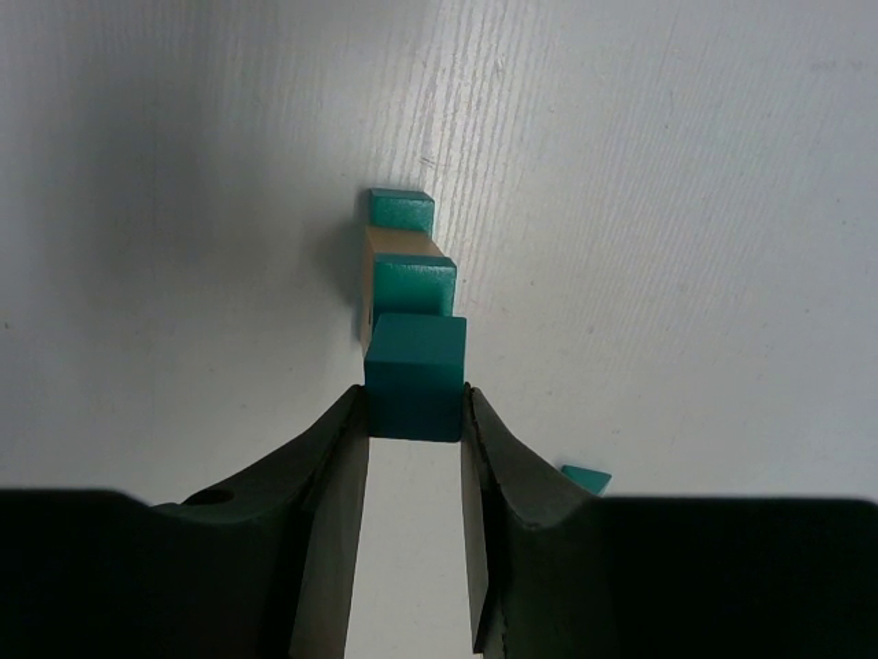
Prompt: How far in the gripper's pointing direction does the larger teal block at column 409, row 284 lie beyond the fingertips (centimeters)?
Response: 3 centimeters.

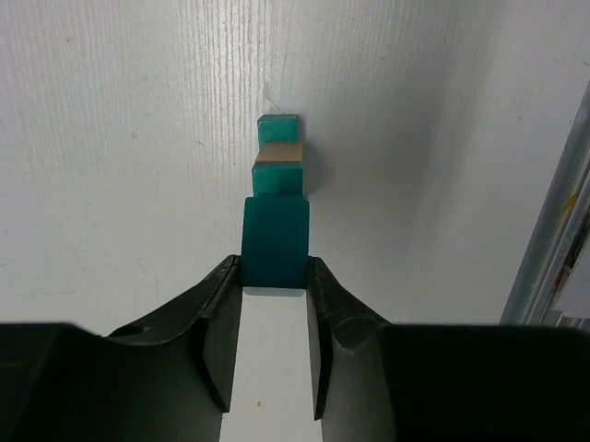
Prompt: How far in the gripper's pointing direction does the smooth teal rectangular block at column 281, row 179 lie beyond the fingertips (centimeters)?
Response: 5 centimeters.

